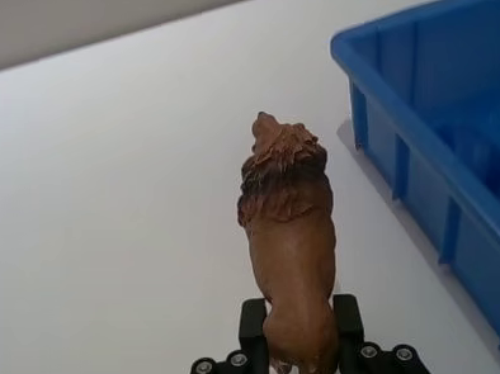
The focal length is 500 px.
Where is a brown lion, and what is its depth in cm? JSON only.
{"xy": [287, 198], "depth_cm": 16.3}
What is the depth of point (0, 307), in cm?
24.8
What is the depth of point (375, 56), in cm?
27.9
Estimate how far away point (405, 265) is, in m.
0.248
